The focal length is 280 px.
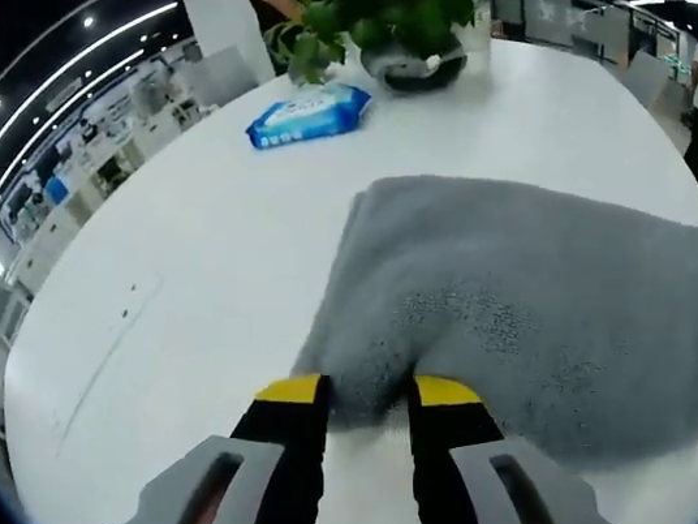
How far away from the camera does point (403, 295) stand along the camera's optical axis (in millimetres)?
126

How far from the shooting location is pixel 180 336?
0.186m

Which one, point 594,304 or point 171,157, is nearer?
point 594,304

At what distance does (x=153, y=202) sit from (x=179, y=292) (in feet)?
0.881

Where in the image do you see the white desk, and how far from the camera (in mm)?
[195,283], 220 mm

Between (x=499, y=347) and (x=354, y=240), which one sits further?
(x=354, y=240)

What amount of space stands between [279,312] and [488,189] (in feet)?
0.539

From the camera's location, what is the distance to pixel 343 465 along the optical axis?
0.364ft

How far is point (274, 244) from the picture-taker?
226mm

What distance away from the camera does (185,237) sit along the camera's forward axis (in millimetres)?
271

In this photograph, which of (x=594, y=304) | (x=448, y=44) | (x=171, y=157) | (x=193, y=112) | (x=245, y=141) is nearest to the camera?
(x=594, y=304)

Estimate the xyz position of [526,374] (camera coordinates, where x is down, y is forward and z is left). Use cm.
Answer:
(4.9, 9.4, -7.6)

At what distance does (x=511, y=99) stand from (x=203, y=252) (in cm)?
49.6

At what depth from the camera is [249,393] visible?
0.147 m

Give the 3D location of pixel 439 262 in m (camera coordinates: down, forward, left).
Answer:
(0.000, 0.132, -0.045)

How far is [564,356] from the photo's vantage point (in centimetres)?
9.1

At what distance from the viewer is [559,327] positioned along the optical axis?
9.9cm

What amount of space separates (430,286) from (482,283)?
0.084 feet
